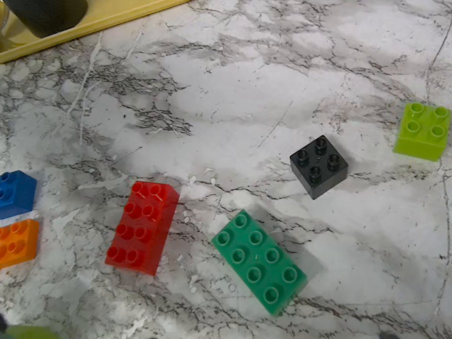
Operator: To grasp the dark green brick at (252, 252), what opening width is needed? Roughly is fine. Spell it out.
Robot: three centimetres
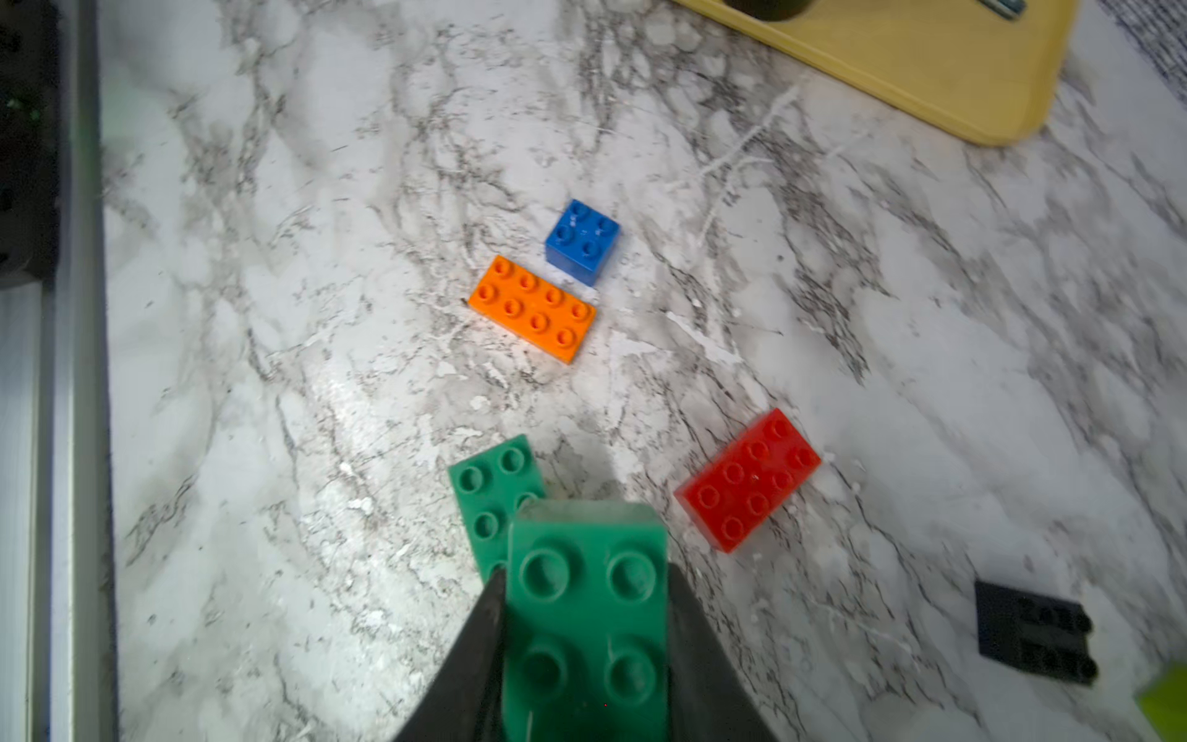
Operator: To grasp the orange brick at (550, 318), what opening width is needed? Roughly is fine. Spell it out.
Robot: three centimetres
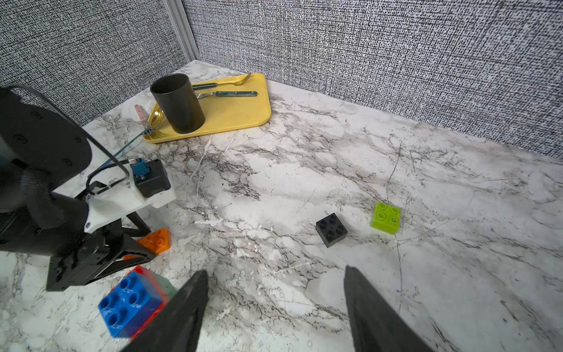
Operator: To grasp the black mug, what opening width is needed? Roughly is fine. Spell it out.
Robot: seven centimetres
